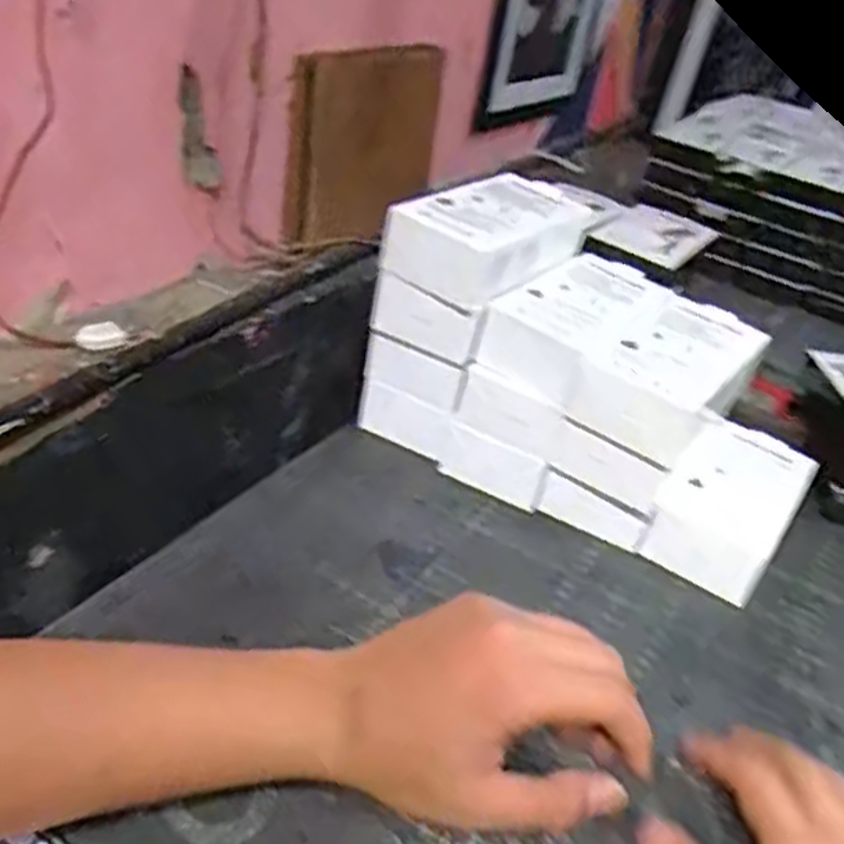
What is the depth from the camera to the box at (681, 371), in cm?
54.4
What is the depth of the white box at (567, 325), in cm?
57.9
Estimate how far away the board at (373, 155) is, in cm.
119.1
